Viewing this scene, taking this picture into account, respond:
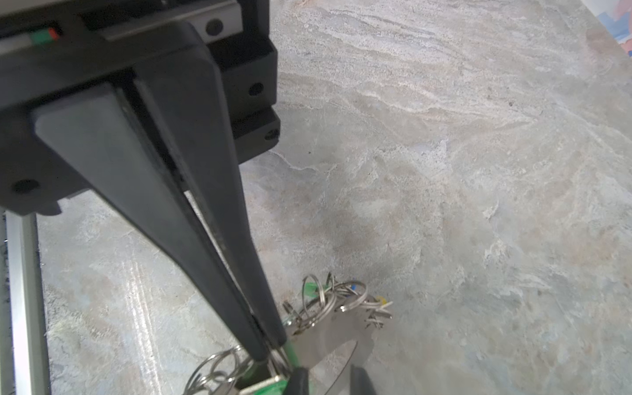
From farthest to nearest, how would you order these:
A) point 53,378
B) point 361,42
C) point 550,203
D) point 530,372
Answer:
point 361,42
point 550,203
point 530,372
point 53,378

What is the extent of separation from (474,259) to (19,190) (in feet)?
0.97

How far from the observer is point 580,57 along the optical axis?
0.39 meters

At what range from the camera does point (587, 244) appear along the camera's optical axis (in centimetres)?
28.1

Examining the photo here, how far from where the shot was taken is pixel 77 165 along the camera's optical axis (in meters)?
0.07

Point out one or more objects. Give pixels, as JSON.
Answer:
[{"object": "keyring", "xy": [331, 334]}]

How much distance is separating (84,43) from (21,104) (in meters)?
0.02

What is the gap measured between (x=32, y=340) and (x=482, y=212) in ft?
1.25

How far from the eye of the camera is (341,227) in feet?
0.87

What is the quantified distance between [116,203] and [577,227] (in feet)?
1.24

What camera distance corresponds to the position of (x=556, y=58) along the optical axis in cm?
38.4

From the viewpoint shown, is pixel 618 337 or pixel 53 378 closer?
pixel 53 378

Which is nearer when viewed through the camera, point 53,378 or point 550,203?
point 53,378

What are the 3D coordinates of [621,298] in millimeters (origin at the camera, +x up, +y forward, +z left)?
(-89, 262, -287)

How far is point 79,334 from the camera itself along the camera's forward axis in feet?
0.71

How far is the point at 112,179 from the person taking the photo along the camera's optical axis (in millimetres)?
75

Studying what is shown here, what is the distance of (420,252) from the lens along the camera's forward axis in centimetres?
26.3

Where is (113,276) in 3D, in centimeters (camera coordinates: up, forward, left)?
(-5.8, 23.5, 15.5)
